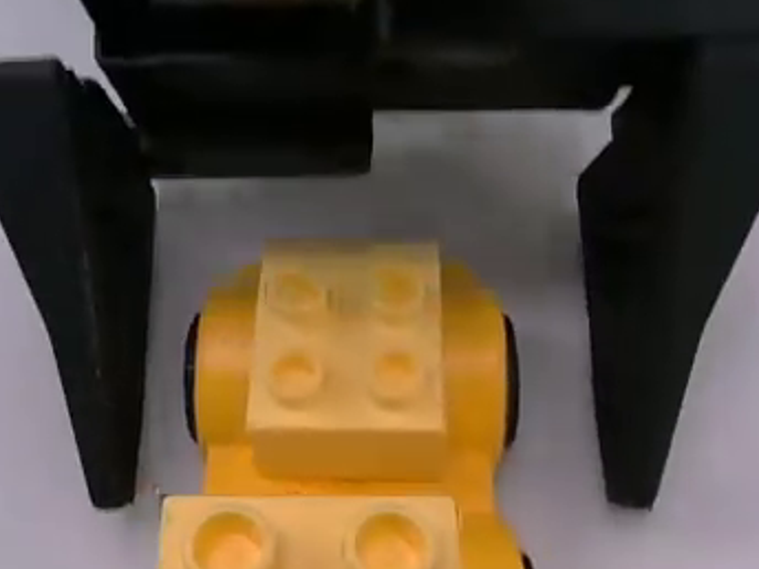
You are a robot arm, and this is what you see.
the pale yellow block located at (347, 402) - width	3 centimeters
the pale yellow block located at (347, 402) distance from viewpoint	14 centimeters
